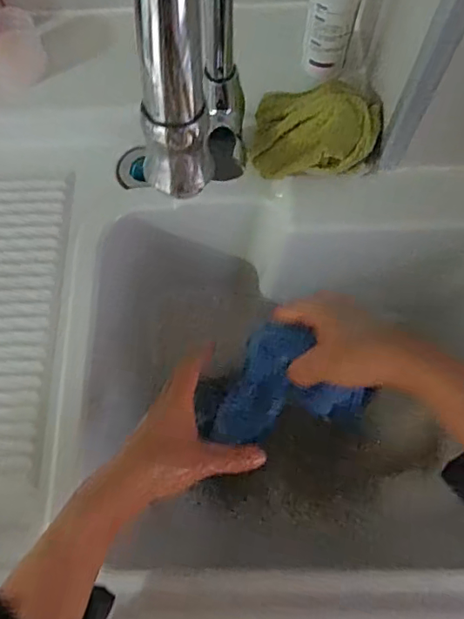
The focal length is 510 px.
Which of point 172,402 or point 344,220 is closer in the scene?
point 172,402

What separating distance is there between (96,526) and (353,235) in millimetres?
385

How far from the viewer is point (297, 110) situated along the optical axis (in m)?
0.479

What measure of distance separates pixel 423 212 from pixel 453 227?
3.4 cm

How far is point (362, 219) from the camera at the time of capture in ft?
1.775

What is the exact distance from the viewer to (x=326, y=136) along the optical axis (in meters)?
0.474

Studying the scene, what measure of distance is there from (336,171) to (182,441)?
298 millimetres

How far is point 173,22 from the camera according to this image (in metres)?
0.168

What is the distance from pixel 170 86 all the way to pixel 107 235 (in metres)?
0.355

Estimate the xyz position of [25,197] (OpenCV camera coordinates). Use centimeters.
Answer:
(-25.0, -13.6, 60.1)

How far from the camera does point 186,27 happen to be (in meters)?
0.170

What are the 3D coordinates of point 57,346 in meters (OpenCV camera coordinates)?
(-0.171, 0.036, 0.488)

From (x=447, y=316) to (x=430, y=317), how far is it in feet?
0.054

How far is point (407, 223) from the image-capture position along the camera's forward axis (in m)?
0.541

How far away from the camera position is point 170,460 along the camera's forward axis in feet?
1.147

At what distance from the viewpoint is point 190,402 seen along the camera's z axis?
391mm

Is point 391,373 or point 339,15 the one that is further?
point 339,15

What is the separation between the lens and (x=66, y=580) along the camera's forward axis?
30.5cm

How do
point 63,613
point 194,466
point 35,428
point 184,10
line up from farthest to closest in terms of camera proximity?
point 35,428 → point 194,466 → point 63,613 → point 184,10

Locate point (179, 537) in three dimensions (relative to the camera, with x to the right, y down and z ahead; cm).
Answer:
(-6.1, 26.1, 57.9)

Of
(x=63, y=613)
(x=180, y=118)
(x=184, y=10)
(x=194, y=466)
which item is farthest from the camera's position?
(x=194, y=466)

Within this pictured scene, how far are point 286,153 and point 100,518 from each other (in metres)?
0.360

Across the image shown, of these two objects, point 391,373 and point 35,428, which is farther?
point 35,428
